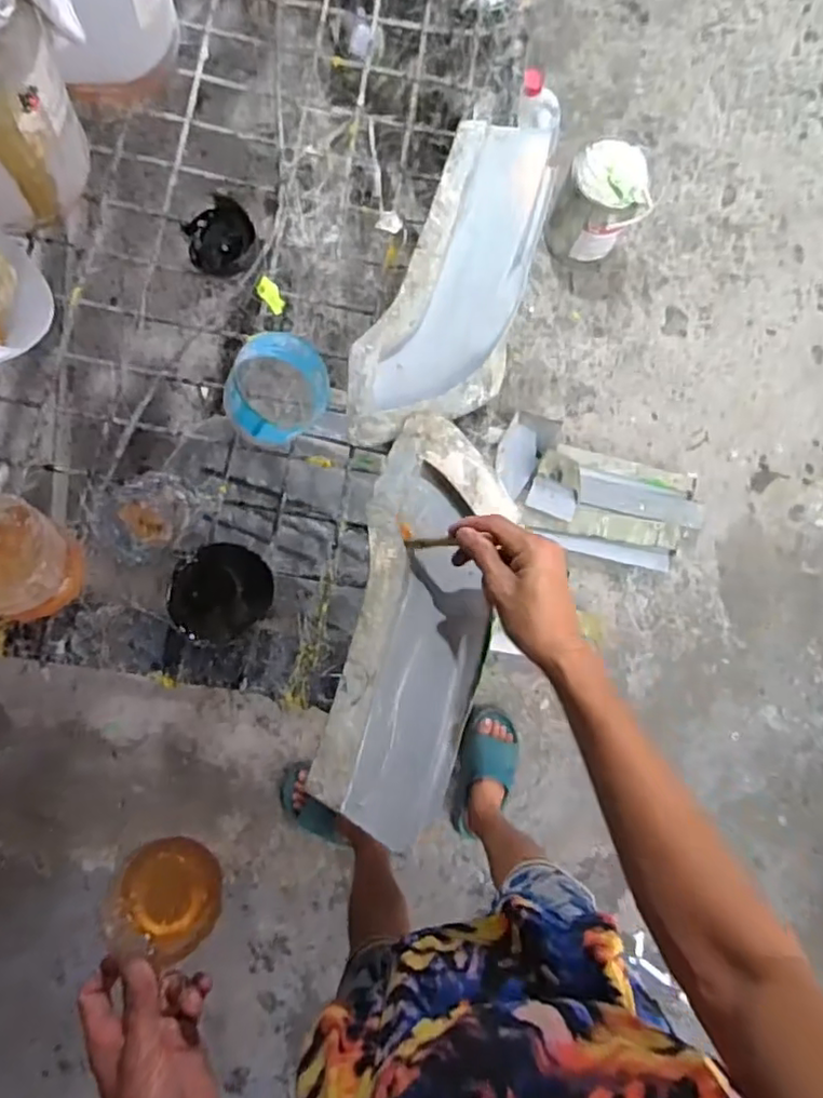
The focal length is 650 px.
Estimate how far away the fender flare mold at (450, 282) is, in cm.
65.2
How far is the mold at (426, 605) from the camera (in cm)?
57.9
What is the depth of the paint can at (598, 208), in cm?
139.2
